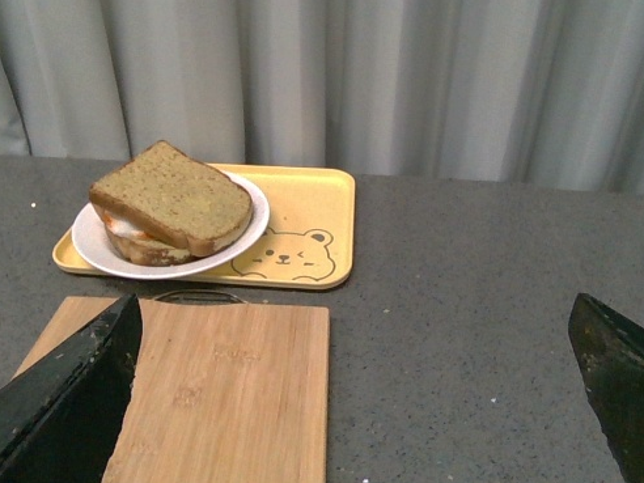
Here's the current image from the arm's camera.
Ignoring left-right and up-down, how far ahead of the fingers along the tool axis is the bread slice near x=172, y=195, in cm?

37.3 cm

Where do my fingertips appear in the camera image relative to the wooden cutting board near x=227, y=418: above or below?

above

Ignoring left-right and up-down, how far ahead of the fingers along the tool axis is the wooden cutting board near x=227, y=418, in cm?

16.1 cm

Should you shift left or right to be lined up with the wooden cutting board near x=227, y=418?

left

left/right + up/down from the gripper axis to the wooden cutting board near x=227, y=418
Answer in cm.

6.1 cm to the left, 25.4 cm down

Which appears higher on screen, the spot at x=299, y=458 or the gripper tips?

the gripper tips

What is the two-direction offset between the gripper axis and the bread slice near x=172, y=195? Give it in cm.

13.9 cm to the left, 19.7 cm down

